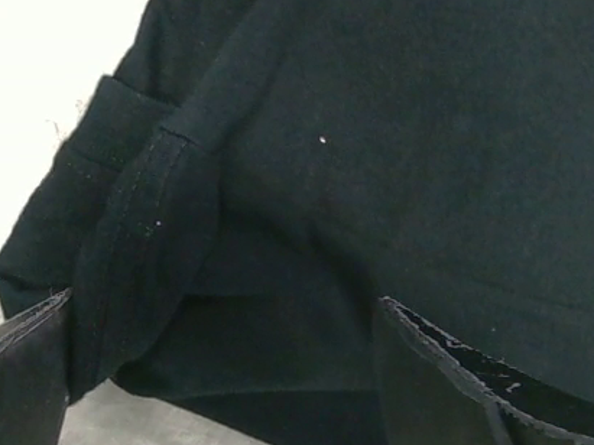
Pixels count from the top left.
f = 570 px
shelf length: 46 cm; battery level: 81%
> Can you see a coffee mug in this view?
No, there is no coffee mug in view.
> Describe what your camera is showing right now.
A dark, nearly black piece of fabric with folds and stitched edges lies on a pale surface, with gripper fingers visible at the lower edges of the view.
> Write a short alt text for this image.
Close-up of folded dark cloth between a robot's gripper fingers.
> How far from the camera would you say the black t-shirt at column 481, row 109 is? Answer in mm. Digits only.
173
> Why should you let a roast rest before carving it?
Resting lets the juices settle back into the meat, so less runs out when it is cut.
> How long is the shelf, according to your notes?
The shelf is 46 cm long.
